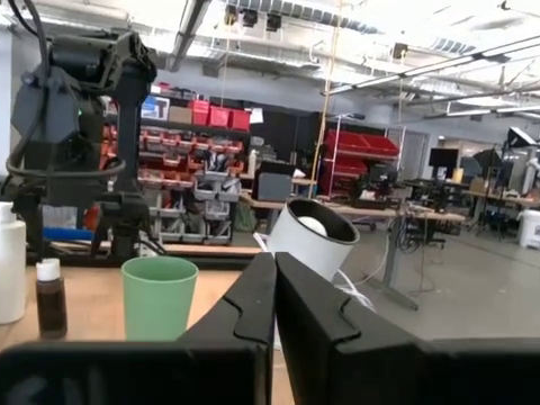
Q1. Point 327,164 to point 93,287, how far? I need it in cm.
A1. About 346 centimetres

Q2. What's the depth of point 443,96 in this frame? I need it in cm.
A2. About 528 centimetres

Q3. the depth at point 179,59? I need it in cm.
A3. About 442 centimetres

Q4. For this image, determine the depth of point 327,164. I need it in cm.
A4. About 391 centimetres

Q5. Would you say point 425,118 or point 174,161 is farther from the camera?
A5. Point 425,118

